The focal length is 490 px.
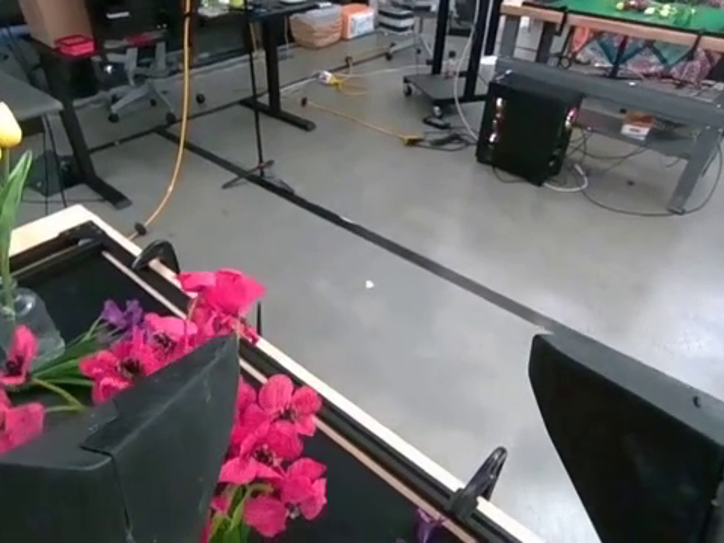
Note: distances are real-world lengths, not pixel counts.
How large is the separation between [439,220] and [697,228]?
1343 millimetres

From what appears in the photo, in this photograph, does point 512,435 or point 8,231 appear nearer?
point 8,231

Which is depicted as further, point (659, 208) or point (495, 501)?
point (659, 208)

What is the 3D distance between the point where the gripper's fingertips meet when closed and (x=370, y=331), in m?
1.808

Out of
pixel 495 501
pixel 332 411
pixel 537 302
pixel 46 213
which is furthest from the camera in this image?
pixel 46 213

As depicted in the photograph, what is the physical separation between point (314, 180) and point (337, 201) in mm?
261

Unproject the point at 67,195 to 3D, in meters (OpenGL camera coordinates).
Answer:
(-1.603, 0.413, -2.585)

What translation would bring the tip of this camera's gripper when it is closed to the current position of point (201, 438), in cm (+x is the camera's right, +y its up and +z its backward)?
(-3.5, -1.0, 2.7)

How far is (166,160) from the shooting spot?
2910 millimetres

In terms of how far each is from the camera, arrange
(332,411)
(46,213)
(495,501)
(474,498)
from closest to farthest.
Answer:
1. (474,498)
2. (332,411)
3. (495,501)
4. (46,213)

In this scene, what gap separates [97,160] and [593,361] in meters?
3.303

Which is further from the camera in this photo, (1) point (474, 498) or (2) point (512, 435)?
(2) point (512, 435)

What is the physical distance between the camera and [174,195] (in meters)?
2.626

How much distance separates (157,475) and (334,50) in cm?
518.1

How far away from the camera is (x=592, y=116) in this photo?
278.9 cm

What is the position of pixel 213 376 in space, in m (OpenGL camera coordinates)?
(-0.027, -0.019, -0.087)

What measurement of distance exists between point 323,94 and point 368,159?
115.7 centimetres

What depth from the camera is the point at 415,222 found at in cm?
250.6

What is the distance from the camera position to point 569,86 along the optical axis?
267.9 cm

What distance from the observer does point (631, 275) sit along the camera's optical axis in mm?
2239

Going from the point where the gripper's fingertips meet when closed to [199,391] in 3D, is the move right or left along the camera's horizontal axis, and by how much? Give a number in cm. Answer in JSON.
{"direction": "left", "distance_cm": 3.4}

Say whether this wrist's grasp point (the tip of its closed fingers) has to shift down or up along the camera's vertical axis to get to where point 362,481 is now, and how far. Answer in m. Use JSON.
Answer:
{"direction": "down", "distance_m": 0.213}

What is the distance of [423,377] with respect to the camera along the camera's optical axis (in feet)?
5.697

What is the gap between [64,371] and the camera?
1.976 feet

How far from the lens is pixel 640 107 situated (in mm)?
2597

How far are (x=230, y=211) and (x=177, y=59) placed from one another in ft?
5.288

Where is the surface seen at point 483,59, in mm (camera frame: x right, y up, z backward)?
(899, 1574, -3634)
